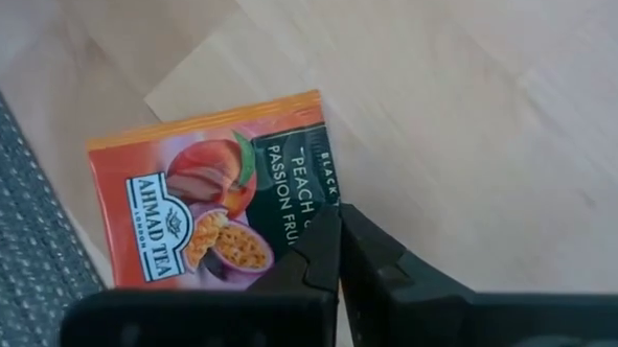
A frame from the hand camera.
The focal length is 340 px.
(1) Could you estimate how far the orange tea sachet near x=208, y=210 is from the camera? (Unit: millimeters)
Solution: about 104 mm
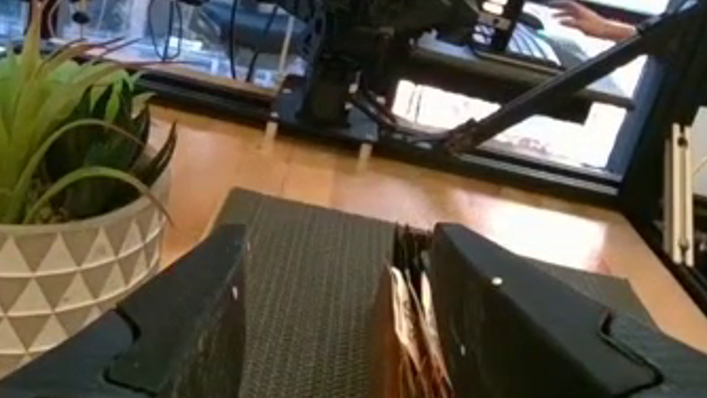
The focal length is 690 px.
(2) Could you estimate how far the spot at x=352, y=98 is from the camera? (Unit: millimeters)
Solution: about 791 mm
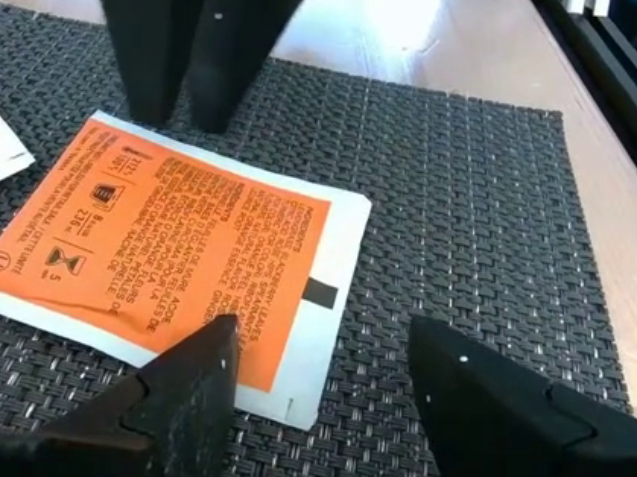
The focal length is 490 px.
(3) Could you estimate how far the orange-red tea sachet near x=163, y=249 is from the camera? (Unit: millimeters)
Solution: about 127 mm
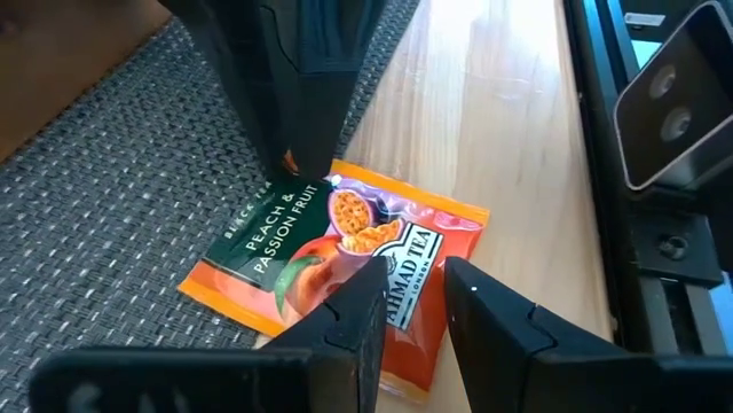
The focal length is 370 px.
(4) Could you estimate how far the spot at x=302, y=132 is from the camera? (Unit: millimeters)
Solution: about 118 mm
